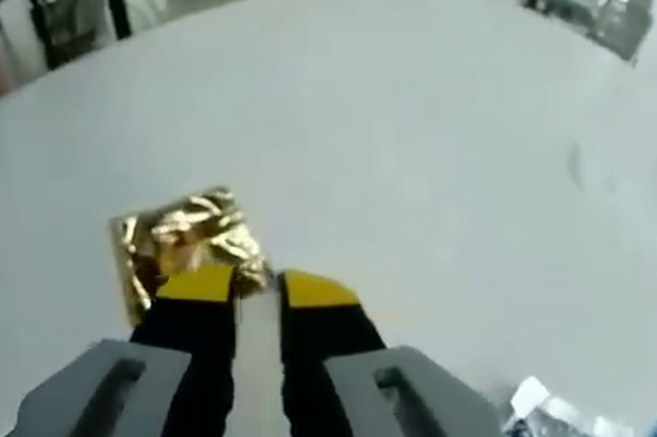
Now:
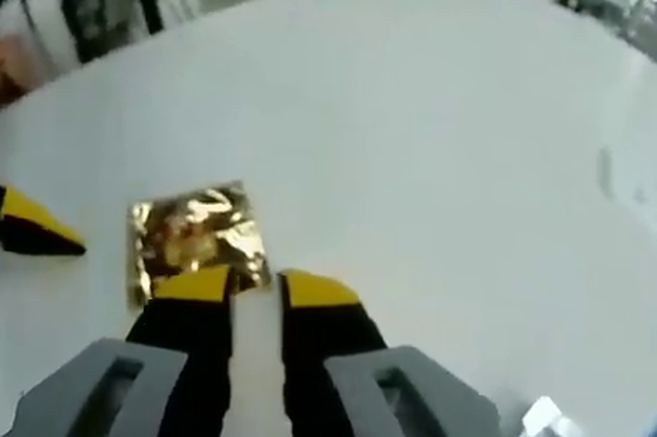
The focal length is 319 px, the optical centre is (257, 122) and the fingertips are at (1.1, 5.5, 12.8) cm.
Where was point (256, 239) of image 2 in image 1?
[250, 242]
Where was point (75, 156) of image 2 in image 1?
[51, 161]
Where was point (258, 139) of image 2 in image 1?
[235, 143]
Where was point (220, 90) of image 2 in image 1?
[191, 92]
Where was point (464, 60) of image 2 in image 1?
[432, 61]
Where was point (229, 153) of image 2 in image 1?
[208, 157]
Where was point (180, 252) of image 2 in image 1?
[173, 262]
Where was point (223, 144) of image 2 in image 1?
[201, 148]
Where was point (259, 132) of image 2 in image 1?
[235, 135]
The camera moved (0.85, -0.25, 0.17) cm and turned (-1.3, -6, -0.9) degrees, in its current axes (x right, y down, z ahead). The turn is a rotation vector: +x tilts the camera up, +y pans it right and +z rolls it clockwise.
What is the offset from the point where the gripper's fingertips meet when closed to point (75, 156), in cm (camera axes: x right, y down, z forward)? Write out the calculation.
Match in image 1: (51, 161)
Lens distortion: too large to triangulate
Depth by eye ≈ 19.8 cm
Right of the camera ≈ -12.9 cm
Down from the camera ≈ 2.4 cm
From the fingertips = (right, down, depth) - fingertips = (-12.9, 2.4, 19.8) - (1.1, 5.5, 12.8) = (-14.0, -3.1, 7.0) cm
Is that point where the fingertips would close? no
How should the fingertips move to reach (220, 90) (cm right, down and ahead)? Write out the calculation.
Match in image 1: (191, 92)
Lens distortion: small
With the camera's turn undone = (191, 92) rotated by (1.3, 6, 0.9) degrees = (226, 84)
Disparity in x = 226 - 220 = 6 px, too small to triangulate
Depth by eye ≈ 24.4 cm
Right of the camera = (x - centre x) * depth / focal length = (220 - 257) * 24.4 / 319 = -2.8 cm
Down from the camera = (y - centre y) * depth / focal length = (90 - 122) * 24.4 / 319 = -2.4 cm
From the fingertips = (right, down, depth) - fingertips = (-2.8, -2.4, 24.4) - (1.1, 5.5, 12.8) = (-3.9, -7.9, 11.6) cm
Is that point where the fingertips would close? no
